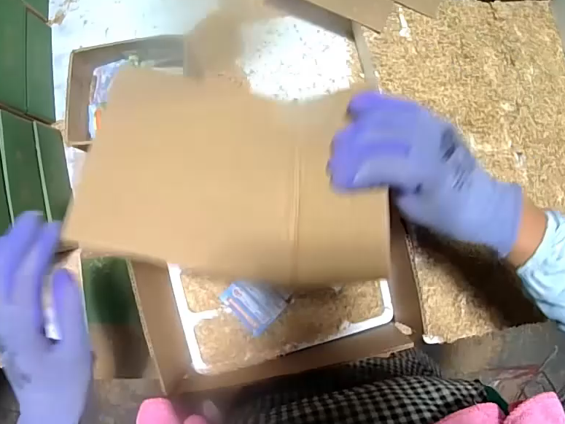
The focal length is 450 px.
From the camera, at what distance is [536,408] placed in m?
0.227

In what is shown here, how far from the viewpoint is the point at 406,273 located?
572 millimetres

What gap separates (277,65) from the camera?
2.153 ft

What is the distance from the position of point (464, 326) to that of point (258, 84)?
450 millimetres

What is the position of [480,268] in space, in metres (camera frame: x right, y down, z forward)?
(0.278, 0.070, 0.578)

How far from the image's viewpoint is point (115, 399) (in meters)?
1.411

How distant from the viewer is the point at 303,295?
1.640 ft

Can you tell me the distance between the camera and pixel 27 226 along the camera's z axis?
275 mm

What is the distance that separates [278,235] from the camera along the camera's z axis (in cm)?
32.4

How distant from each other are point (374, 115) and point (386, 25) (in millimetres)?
335

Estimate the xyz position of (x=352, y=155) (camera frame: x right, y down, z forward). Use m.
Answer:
(0.051, -0.041, 0.322)

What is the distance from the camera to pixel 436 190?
0.300 m

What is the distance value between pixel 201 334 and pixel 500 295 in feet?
1.364

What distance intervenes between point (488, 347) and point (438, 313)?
41.24 inches

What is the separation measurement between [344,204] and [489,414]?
0.182m

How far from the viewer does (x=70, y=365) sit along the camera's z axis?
0.265 meters

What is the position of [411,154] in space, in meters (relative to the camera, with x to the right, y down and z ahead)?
(0.089, -0.041, 0.298)
